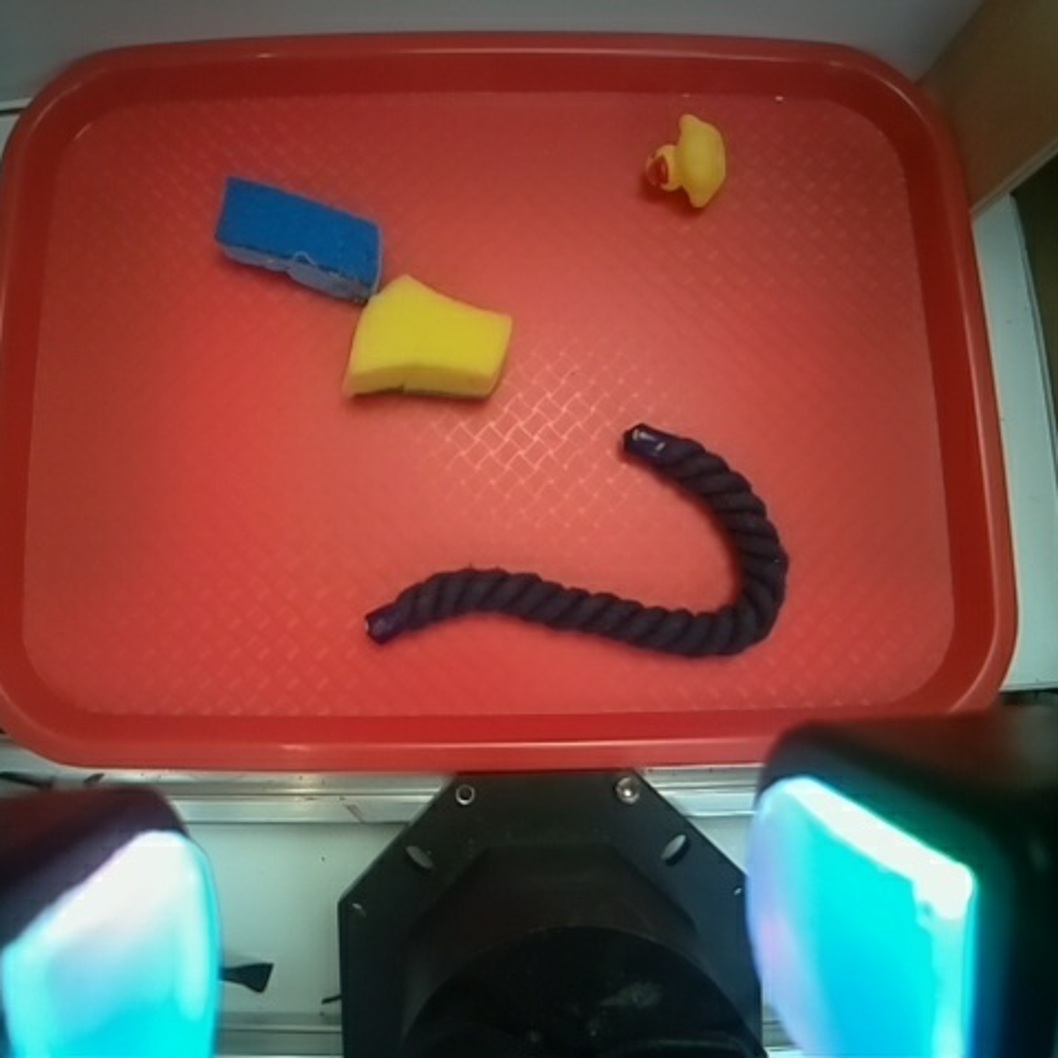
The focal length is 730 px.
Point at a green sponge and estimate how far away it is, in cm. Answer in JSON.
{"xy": [426, 344], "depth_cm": 25.8}
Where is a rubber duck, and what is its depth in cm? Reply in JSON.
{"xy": [691, 162], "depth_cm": 28.0}
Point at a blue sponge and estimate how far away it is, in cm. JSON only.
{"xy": [296, 236], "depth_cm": 27.3}
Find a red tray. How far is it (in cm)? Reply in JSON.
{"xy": [84, 571], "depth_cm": 28.5}
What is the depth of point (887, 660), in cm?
28.2
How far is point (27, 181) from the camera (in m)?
0.29
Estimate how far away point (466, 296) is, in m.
0.29
